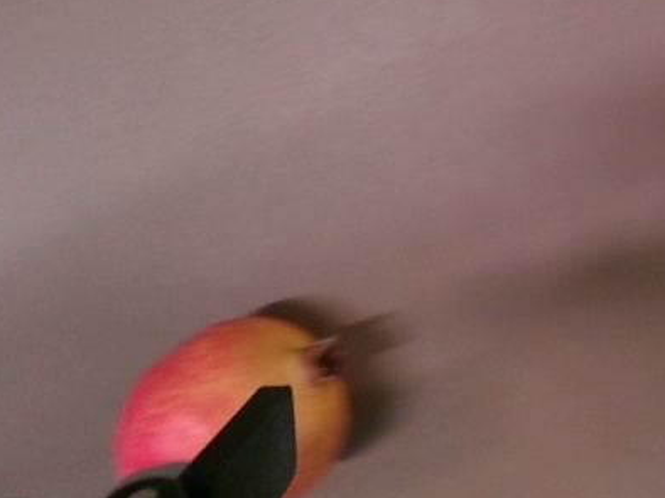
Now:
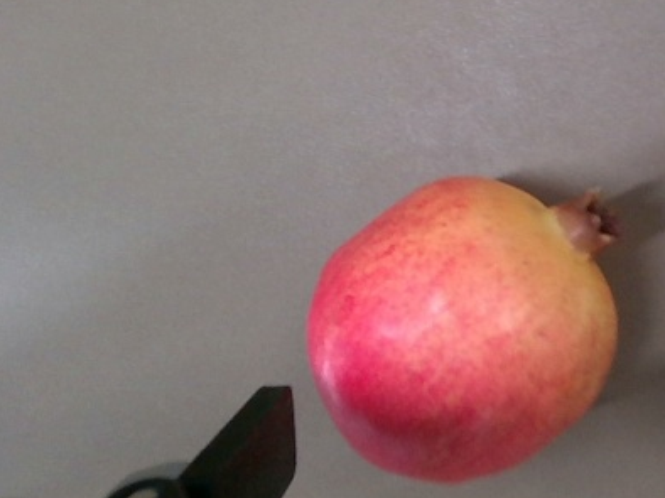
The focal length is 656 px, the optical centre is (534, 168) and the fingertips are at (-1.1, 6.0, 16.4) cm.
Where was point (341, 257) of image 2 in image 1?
[139, 388]
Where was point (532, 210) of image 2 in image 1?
[276, 359]
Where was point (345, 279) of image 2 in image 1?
[138, 408]
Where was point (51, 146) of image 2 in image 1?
out of view
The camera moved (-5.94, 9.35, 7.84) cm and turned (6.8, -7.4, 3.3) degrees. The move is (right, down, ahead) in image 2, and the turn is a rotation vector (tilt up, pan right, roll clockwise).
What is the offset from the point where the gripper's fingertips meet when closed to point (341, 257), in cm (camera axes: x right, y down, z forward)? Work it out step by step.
Match in image 1: (139, 388)
Lens distortion: small
Corrected for the turn = (139, 388) rotated by (-6.8, 7.4, -3.3) degrees = (246, 481)
Disparity in y = 481 - 257 = 224 px
Pixels from centre = 481 - 168 = 313 px
Depth = (focal length * move down - pixels from centre * move ahead) / disparity = (656 * 9.35 - 313 * 7.84) / 224 = (6133.6 - 2453.92) / 224 = 3679.68 / 224 = 16.4 cm
Right of the camera = (x - centre x) * depth / focal length = (341 - 534) * 16.4 / 656 = -4.8 cm
Down from the camera = (y - centre y) * depth / focal length = (257 - 168) * 16.4 / 656 = 2.2 cm
From the fingertips = (right, down, depth) - fingertips = (-4.8, 2.2, 16.4) - (-1.1, 6.0, 16.4) = (-3.7, -3.8, 0.0) cm
Is that point where the fingertips would close? no
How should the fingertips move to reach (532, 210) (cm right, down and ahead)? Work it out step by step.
Match in image 1: (276, 359)
Lens distortion: small
Corrected for the turn = (276, 359) rotated by (-6.8, 7.4, -3.3) degrees = (374, 450)
Disparity in y = 450 - 210 = 240 px
Pixels from centre = 450 - 168 = 282 px
Depth = (focal length * move down - pixels from centre * move ahead) / disparity = (656 * 9.35 - 282 * 7.84) / 240 = (6133.6 - 2210.88) / 240 = 3922.72 / 240 = 16.3 cm
Right of the camera = (x - centre x) * depth / focal length = (532 - 534) * 16.3 / 656 = 0.0 cm
Down from the camera = (y - centre y) * depth / focal length = (210 - 168) * 16.3 / 656 = 1.0 cm
From the fingertips = (right, down, depth) - fingertips = (0.0, 1.0, 16.3) - (-1.1, 6.0, 16.4) = (1.1, -5.0, -0.1) cm
Is that point where the fingertips would close? no
